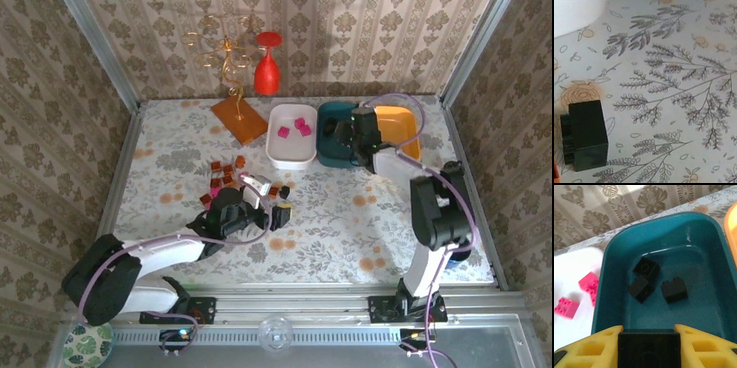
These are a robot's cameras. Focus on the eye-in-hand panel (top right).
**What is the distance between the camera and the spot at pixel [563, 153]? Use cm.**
20.6 cm

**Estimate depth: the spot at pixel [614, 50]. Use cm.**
28.1 cm

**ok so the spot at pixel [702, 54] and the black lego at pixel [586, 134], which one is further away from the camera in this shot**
the spot at pixel [702, 54]

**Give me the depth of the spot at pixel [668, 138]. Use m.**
0.241 m

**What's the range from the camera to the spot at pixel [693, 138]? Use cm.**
24.4 cm

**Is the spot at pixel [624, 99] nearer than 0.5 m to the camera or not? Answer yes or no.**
yes

